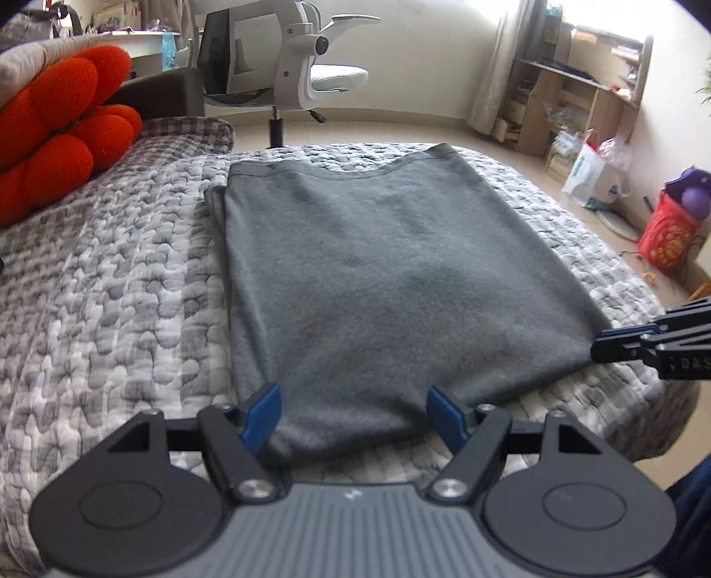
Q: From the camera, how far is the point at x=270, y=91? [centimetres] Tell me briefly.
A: 71.9 centimetres or so.
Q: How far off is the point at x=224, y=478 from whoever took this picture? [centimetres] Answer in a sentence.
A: The depth is 6.2 centimetres.
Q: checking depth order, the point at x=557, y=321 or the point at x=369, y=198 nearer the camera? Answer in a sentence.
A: I'd say the point at x=557, y=321.
